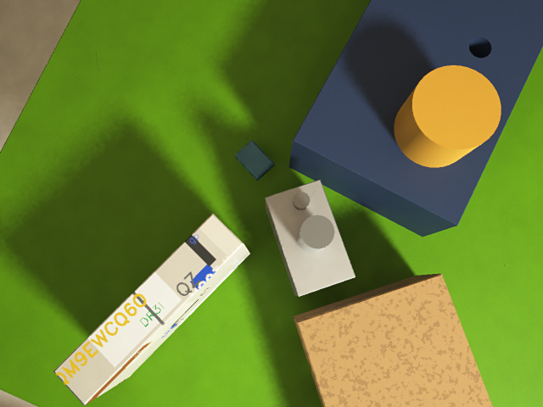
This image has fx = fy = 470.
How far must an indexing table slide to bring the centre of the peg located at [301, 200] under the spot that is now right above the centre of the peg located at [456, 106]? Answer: 93 millimeters
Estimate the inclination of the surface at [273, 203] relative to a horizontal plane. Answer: 0°
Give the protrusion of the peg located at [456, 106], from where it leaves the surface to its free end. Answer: 39 millimeters
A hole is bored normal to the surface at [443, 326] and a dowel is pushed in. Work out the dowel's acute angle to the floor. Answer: 90°
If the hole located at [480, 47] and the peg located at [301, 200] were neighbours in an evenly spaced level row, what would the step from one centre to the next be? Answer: 153 millimeters
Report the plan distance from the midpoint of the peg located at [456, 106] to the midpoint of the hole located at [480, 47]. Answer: 66 millimeters
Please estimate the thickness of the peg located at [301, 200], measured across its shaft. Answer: 10 millimeters
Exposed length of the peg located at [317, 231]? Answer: 36 millimeters
